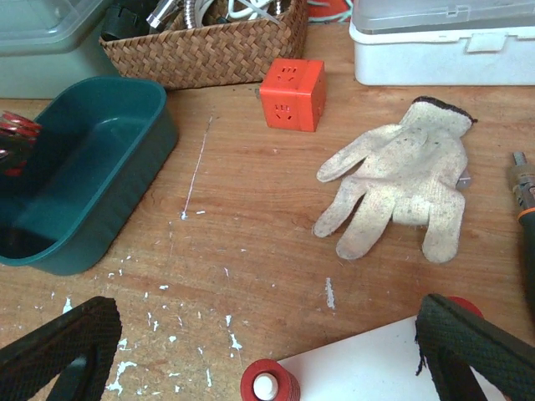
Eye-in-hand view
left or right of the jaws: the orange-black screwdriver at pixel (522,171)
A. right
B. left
A
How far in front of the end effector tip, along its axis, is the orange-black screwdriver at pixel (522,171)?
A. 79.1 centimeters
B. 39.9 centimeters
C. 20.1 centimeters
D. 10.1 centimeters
C
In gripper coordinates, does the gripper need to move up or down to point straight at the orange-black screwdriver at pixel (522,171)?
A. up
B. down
B
